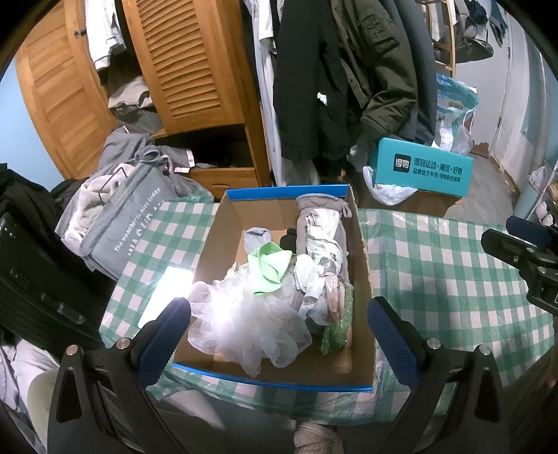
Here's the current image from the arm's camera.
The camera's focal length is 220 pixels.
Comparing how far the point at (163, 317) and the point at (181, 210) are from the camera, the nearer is the point at (163, 317).
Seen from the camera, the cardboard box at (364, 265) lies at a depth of 251 mm.
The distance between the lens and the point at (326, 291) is 223 mm.
